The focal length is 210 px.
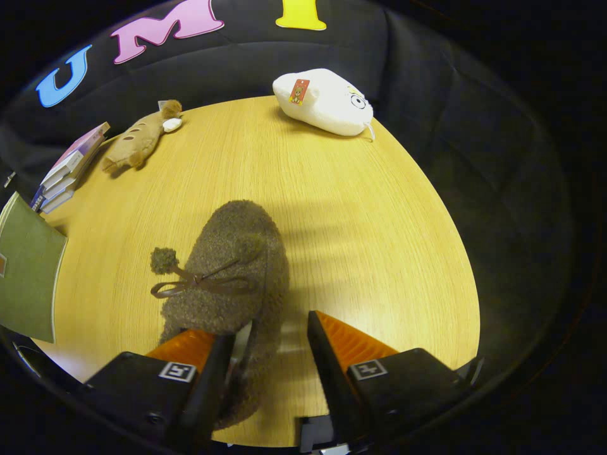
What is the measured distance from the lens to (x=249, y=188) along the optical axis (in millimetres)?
264

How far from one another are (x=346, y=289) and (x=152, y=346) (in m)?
0.224

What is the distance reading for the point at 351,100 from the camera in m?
0.269

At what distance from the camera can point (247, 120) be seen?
1.233ft

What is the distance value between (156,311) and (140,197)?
0.219 m

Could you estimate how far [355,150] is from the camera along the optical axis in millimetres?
316

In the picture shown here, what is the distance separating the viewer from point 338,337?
0.336 ft

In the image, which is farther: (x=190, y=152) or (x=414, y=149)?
(x=414, y=149)

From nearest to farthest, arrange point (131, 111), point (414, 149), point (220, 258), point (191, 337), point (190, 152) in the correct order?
point (191, 337), point (220, 258), point (190, 152), point (131, 111), point (414, 149)

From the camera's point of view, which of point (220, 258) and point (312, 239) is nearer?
point (220, 258)

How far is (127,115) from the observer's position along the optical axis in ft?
1.334

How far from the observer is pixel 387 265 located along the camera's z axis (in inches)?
8.22

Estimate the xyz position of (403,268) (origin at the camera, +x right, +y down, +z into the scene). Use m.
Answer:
(0.112, 0.050, 0.206)

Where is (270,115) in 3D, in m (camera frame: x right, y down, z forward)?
(-0.060, -0.281, 0.385)

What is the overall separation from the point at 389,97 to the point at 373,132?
524mm

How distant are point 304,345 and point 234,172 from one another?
0.270m

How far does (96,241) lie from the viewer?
212 millimetres

